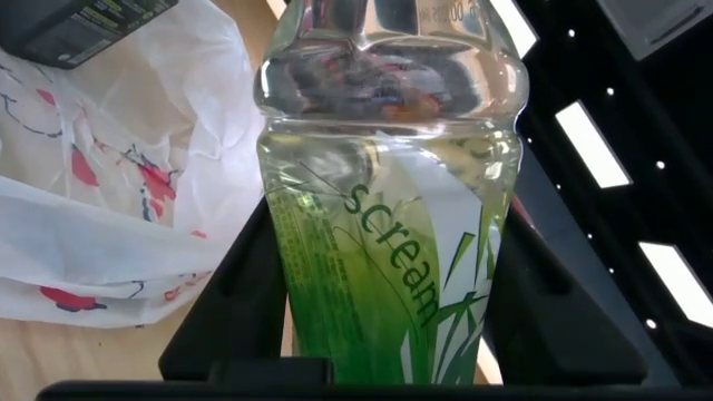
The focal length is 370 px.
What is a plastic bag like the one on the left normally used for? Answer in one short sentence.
It is normally used for carrying shopping or other items.
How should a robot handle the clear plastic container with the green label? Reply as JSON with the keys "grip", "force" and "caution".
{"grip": "hold it around the sides of the body", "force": "gentle but firm", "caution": "avoid squeezing hard, as the thin plastic could dent or slip"}
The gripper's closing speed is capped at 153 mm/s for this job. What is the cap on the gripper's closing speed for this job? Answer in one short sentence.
The gripper's closing speed is capped at 153 mm/s.
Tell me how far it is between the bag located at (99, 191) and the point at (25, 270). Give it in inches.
4.1 inches
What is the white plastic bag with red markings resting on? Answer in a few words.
A light wooden surface
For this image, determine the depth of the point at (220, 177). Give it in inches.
13.2 inches
